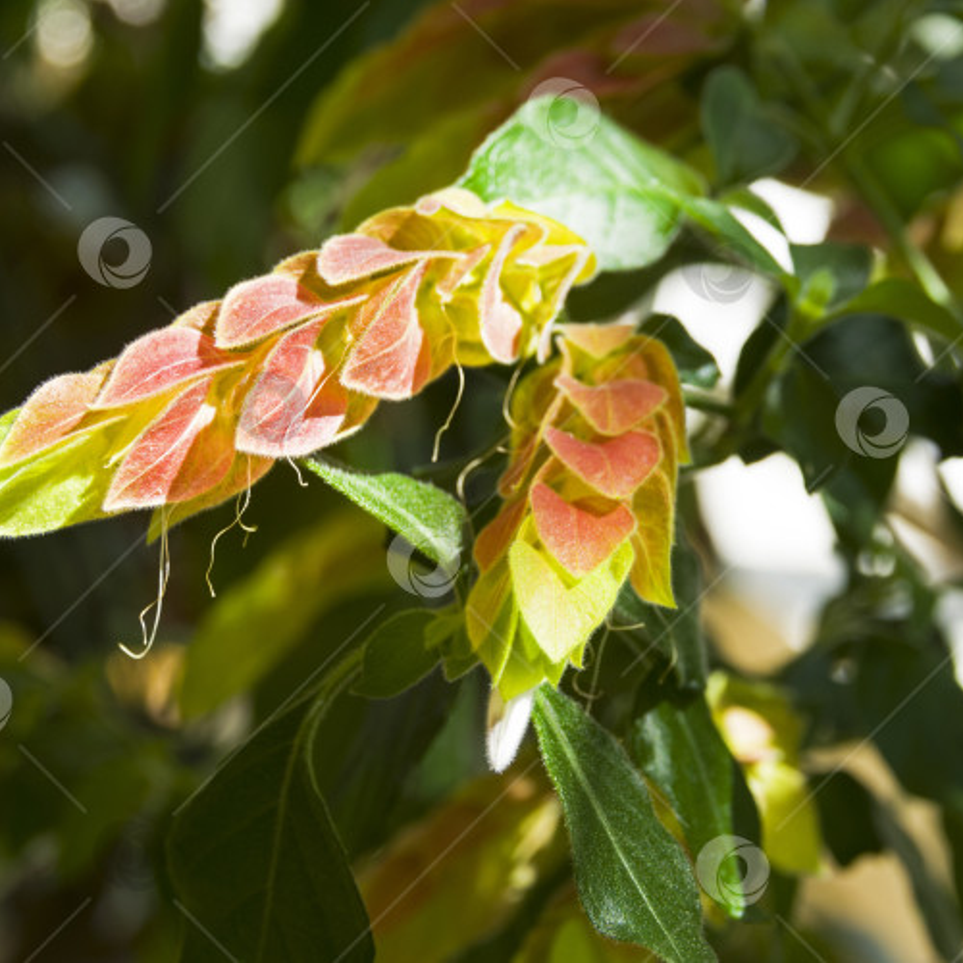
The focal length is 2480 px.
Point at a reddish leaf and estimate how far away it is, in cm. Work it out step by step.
Position in the image: (158, 364)
Edge pixels: (91, 401), (212, 343)
Size in the image = √((212 - 91)² + (401 - 343)²) = 134 px
Real size ≈ 1.5 cm
Depth = focal length × real size / size in the image = 2480 × 1.5 / 134 = 27.8 cm
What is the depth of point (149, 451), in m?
0.275
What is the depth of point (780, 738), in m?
0.374
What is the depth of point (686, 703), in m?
0.319
